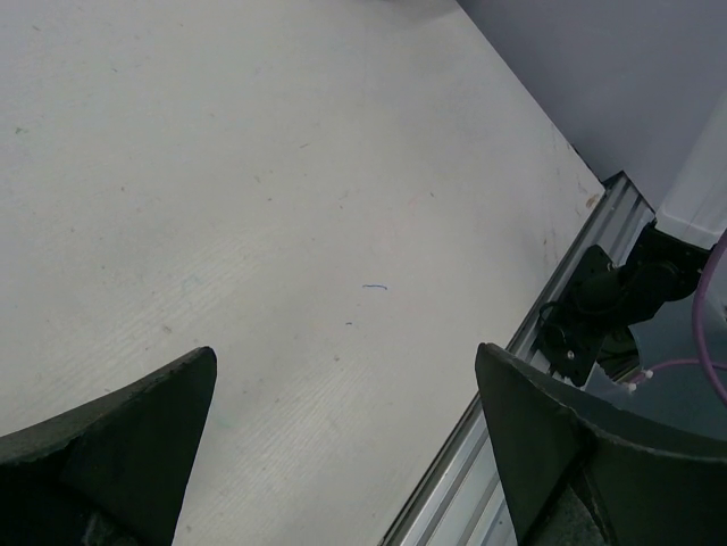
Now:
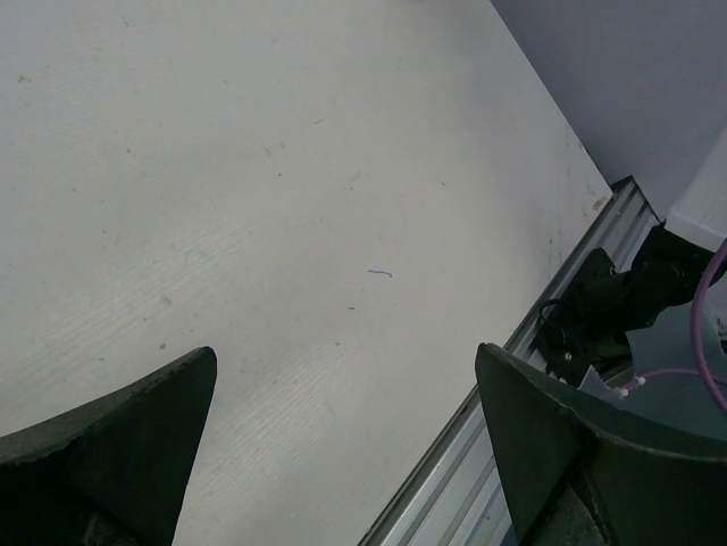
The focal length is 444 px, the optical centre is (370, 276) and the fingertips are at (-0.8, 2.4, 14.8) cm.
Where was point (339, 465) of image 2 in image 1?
[346, 479]
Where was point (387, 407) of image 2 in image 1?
[392, 418]
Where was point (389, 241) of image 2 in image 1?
[382, 255]
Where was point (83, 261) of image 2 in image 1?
[85, 297]
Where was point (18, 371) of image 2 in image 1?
[28, 407]
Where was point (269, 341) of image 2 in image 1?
[269, 362]
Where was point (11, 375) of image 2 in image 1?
[22, 412]
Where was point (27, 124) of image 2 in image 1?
[26, 172]
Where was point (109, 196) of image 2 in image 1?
[106, 233]
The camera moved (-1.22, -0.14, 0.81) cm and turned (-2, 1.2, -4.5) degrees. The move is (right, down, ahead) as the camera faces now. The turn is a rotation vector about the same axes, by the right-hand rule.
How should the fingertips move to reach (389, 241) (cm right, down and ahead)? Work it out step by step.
Same point in image 1: (382, 255)
Lens distortion: small
Corrected for the turn = (382, 255) rotated by (2, -1.2, 4.5) degrees = (375, 240)
Shift in x = 375 − 389 = -14 px
Pixels from centre = 375 − 370 = 5 px
Depth = (focal length × move right − pixels from centre × move ahead) / shift = (444 × (-1.22) − 5 × 0.81) / (-14) = (-541.68 − 4.05) / (-14) = -545.73 / (-14) = 39.0 cm
Right of the camera = (x − centre x) × depth / focal length = (389 − 370) × 39.0 / 444 = 1.7 cm
Down from the camera = (y − centre y) × depth / focal length = (241 − 276) × 39.0 / 444 = -3.1 cm
Offset = (right, down, depth) − fingertips = (1.7, -3.1, 39.0) − (-0.8, 2.4, 14.8) = (2.5, -5.5, 24.2) cm
Is that point where the fingertips would close? no
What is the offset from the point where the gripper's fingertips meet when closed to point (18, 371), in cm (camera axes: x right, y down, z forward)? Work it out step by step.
Same point in image 1: (28, 407)
Lens distortion: small
Corrected for the turn = (28, 407) rotated by (2, -1.2, 4.5) degrees = (7, 365)
Shift in x = 7 − 18 = -11 px
Pixels from centre = 7 − 370 = -363 px
Depth = (focal length × move right − pixels from centre × move ahead) / shift = (444 × (-1.22) − (-363) × 0.81) / (-11) = (-541.68 − (-294.03)) / (-11) = -247.65 / (-11) = 22.5 cm
Right of the camera ≈ -18.1 cm
Down from the camera ≈ 4.9 cm
Offset = (right, down, depth) − fingertips = (-18.1, 4.9, 22.5) − (-0.8, 2.4, 14.8) = (-17.3, 2.5, 7.7) cm
Is that point where the fingertips would close? no
